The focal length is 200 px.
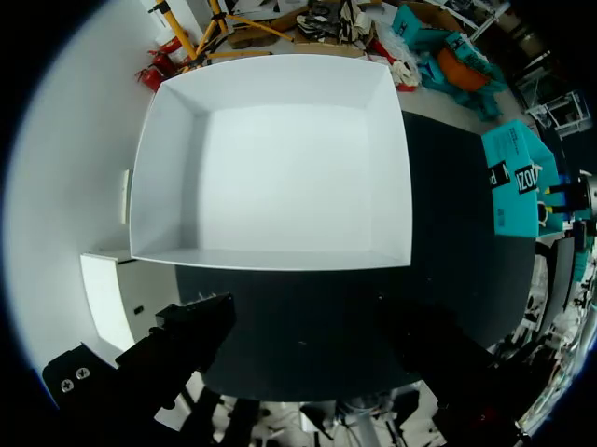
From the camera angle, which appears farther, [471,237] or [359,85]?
[471,237]

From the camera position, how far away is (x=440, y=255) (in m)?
0.347

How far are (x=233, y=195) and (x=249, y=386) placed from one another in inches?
17.32

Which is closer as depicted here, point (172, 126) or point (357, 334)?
point (172, 126)

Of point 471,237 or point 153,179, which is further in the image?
point 471,237

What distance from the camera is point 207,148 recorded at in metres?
0.340

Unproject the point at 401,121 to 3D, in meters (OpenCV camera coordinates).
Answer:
(0.126, -0.138, 0.205)

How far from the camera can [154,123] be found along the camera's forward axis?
0.735 ft

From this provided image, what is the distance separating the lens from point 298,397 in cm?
34.9

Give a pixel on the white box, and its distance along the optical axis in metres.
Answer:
(281, 178), 0.342 metres

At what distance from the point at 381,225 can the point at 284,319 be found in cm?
24.5

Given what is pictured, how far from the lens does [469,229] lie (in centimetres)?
34.7

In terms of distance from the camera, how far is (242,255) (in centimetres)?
28.6

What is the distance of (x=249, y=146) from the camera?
0.340m

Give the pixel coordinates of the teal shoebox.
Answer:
[518, 178]

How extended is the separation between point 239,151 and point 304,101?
0.530 feet

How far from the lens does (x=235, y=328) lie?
0.347m

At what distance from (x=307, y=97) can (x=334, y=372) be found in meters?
0.571

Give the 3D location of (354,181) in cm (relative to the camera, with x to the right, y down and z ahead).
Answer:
(9.3, -8.6, 34.3)
